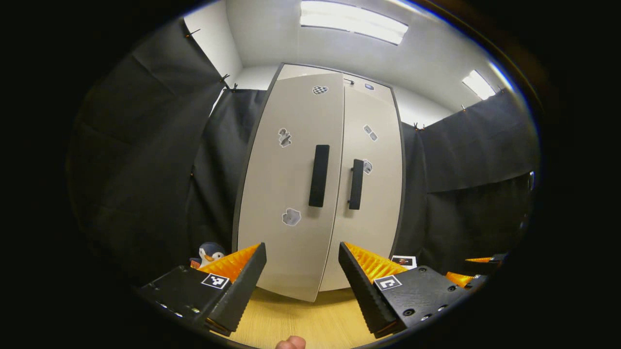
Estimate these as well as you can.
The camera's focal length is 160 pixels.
Now determine: the shoe cabinet at (x=318, y=184) or the spot at pixel (x=434, y=153), which is farther from the camera?
The spot at pixel (x=434, y=153).

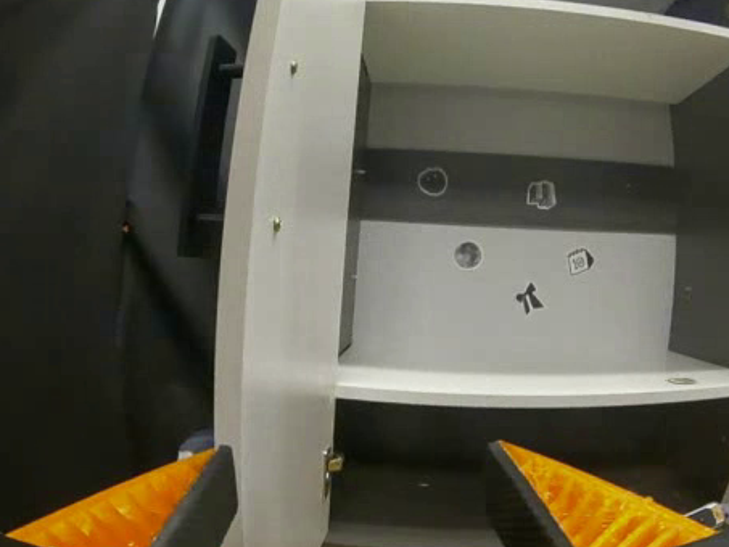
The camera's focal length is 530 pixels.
Now determine: the spot at pixel (x=36, y=423) or the shoe cabinet at (x=536, y=383), which is farther from the camera?
The spot at pixel (x=36, y=423).

